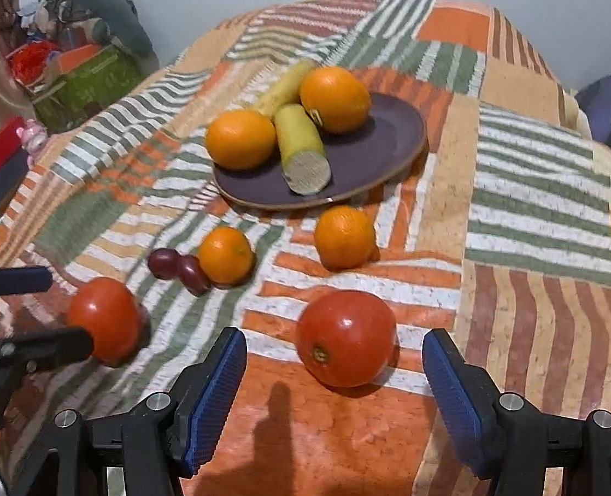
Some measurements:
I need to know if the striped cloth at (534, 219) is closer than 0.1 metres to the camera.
Nope

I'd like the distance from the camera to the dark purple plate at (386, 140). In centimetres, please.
Around 27.6 centimetres

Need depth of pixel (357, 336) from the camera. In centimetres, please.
Around 13.7 centimetres

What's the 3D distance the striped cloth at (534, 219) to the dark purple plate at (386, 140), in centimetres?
Around 14.0 centimetres

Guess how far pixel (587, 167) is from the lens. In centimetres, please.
Around 23.4 centimetres

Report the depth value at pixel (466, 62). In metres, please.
Around 0.374 metres

